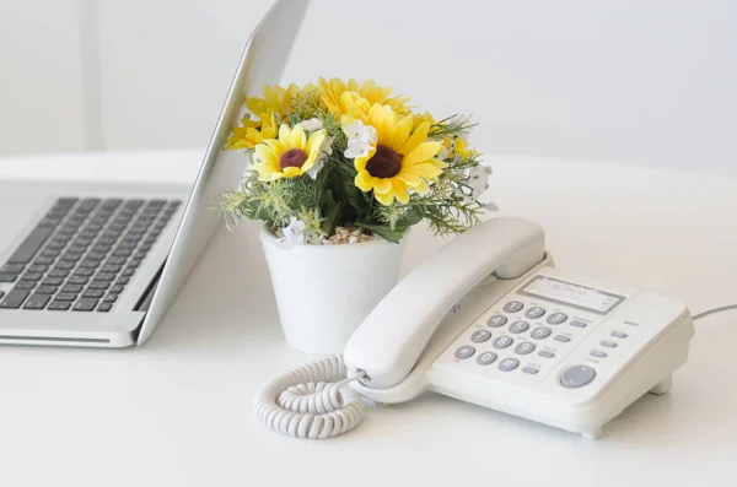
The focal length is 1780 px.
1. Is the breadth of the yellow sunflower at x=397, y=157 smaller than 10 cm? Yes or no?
Yes
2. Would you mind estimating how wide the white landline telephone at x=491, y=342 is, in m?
Around 0.132 m
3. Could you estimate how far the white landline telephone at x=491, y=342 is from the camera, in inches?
Around 48.8 in
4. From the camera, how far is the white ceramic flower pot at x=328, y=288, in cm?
Around 130.5 cm
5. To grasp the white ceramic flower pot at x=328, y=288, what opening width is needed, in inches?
Around 4.1 in
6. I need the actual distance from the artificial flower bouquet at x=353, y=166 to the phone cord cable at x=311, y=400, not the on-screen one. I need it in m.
Around 0.176 m
